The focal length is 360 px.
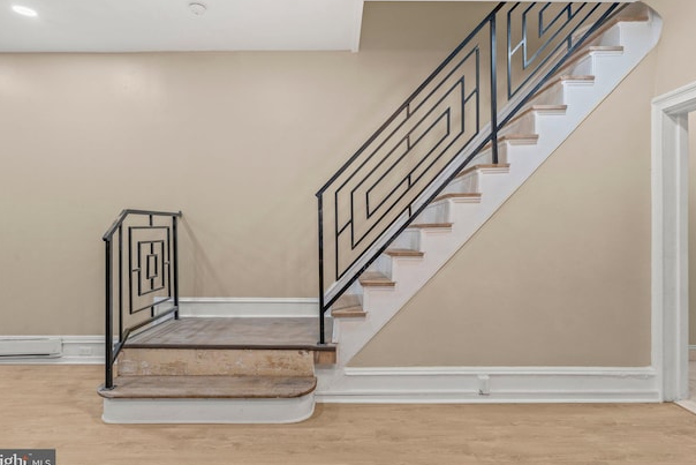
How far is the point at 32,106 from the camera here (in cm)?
330

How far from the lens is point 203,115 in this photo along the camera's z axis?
330cm

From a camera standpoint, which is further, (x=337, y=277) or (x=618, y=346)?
(x=337, y=277)

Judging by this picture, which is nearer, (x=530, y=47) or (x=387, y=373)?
(x=387, y=373)

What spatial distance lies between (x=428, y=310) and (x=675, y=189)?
1.83 m

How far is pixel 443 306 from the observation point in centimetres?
249

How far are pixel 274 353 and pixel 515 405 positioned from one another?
1.64 metres

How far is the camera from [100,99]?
3300mm

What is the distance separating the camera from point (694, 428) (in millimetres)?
2157

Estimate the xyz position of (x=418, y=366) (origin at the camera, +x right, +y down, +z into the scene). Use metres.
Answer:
(0.48, 0.91, 2.49)

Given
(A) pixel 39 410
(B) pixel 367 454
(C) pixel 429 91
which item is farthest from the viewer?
(C) pixel 429 91

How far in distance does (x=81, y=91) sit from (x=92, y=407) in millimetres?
2728

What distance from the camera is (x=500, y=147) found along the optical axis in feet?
8.47

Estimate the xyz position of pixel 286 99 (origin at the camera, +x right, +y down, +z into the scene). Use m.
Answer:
(-0.56, -1.21, 3.29)

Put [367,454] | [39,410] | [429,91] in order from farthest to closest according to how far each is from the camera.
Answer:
[429,91] → [39,410] → [367,454]

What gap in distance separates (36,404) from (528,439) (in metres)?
3.11

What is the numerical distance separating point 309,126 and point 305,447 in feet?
8.21

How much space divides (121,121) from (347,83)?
210cm

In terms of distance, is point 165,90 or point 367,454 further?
point 165,90

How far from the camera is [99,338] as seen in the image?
10.7 feet

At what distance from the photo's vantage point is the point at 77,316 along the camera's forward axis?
130 inches

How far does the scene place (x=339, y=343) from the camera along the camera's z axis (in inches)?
97.0

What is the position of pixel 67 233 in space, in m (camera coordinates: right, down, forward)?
(-2.58, 0.01, 3.31)
